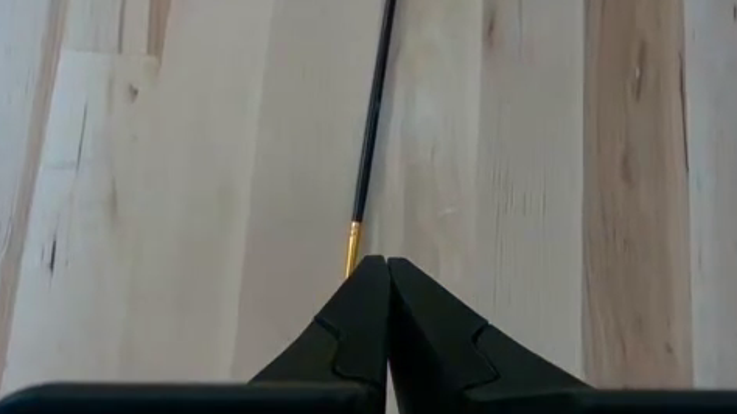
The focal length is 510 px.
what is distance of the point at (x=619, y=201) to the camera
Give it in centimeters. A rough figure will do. 21
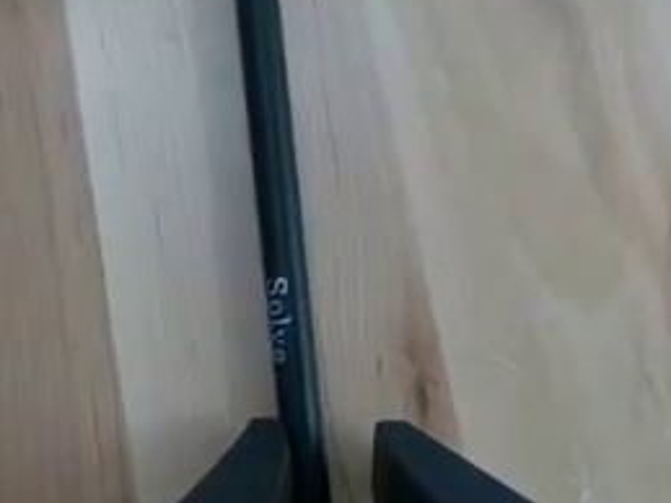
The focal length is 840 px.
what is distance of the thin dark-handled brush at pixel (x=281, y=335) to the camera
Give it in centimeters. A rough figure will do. 10
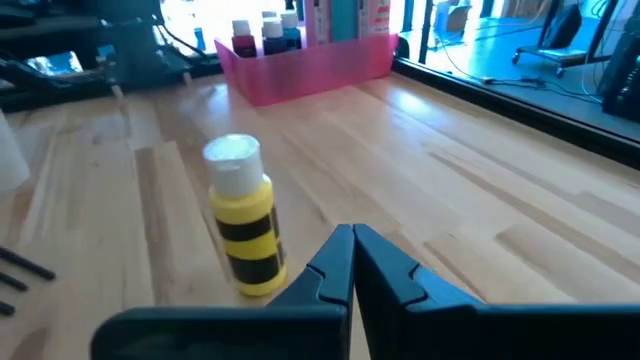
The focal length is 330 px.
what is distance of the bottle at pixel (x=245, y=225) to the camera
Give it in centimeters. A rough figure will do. 17
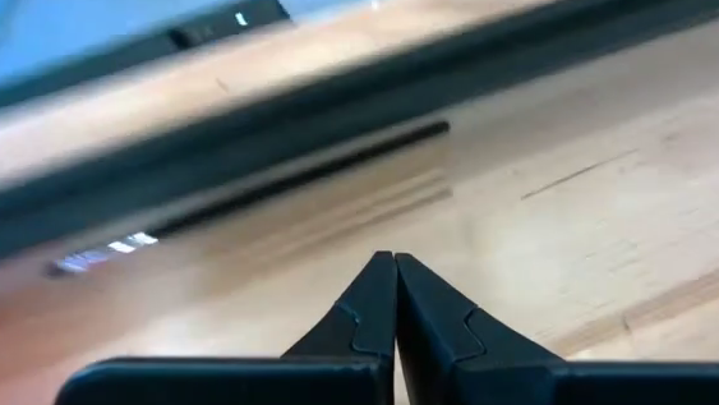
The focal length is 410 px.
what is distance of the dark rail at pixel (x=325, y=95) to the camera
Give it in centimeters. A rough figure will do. 12
